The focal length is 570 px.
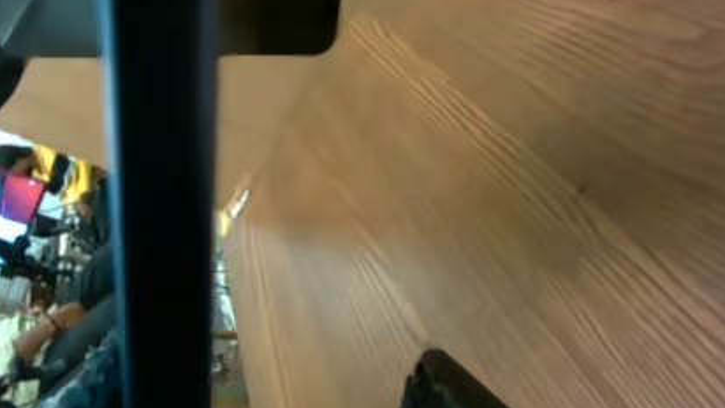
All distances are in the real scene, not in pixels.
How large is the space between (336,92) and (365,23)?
0.320 feet

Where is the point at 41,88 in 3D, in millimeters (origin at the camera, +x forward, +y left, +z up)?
(713, 432, 155)

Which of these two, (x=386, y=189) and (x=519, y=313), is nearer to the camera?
(x=519, y=313)

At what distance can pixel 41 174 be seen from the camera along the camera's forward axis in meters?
3.186

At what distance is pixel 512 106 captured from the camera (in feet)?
1.577

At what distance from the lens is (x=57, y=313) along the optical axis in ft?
5.961

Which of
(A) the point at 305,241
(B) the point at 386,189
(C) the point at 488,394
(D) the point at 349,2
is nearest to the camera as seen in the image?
(C) the point at 488,394

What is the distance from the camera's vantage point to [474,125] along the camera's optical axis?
0.511 m

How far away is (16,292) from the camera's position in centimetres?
211.4

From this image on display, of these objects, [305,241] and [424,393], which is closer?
[424,393]

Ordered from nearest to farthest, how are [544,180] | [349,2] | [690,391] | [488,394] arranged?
[488,394]
[690,391]
[544,180]
[349,2]

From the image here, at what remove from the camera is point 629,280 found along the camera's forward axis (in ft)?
1.176

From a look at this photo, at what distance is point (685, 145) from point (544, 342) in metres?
0.147

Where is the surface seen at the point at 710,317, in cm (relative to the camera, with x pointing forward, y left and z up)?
(32.0, -17.6, -5.7)

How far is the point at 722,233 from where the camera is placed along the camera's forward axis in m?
0.327

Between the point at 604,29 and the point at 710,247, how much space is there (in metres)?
0.180

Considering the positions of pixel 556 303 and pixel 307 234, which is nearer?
pixel 556 303

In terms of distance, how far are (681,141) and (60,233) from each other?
250.7 centimetres

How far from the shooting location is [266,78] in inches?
32.08

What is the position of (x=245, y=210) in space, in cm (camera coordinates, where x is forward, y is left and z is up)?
(87.8, 18.3, -0.9)

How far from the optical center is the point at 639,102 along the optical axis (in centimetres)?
38.9

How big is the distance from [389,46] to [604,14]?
11.20 inches

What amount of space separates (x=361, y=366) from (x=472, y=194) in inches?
7.29
